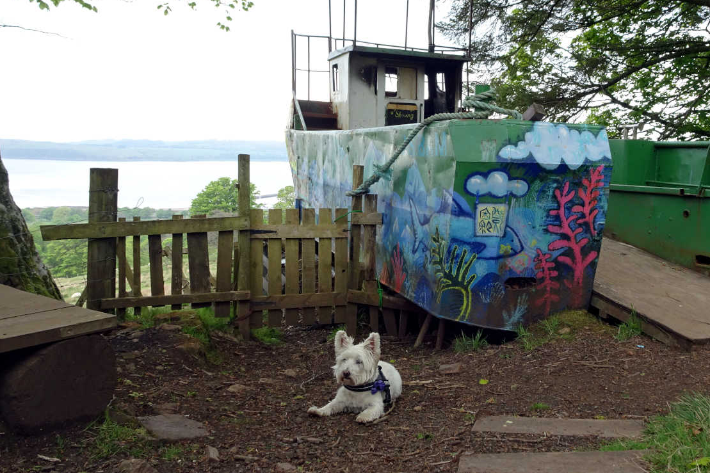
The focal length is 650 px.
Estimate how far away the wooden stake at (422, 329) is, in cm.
674.6
